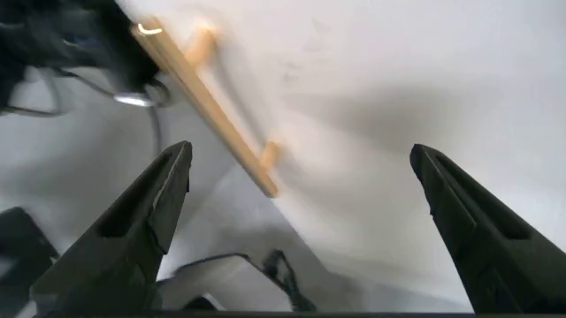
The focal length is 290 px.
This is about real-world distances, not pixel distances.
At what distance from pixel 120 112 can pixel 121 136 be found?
0.181ft

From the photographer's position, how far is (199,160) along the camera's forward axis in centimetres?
82.0

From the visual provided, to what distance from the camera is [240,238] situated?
86.5cm

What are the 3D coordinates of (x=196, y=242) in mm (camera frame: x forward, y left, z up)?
(927, 273, -266)

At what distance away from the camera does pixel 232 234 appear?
2.897 ft

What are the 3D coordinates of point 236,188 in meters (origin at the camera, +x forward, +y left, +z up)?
(0.943, 0.149, -0.095)

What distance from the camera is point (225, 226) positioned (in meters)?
0.905

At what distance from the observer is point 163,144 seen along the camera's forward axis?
723 mm

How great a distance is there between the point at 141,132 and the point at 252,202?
1.257 feet

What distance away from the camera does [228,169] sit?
2.959 ft

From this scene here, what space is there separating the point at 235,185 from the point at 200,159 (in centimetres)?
17.1

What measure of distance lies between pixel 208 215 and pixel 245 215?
13.4 cm

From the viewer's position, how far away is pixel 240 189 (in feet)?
3.072

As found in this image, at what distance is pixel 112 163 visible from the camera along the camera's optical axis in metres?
0.656

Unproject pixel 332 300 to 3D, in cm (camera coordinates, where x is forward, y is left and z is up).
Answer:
(68.4, -11.6, -33.3)

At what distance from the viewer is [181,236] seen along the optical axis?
0.945 meters
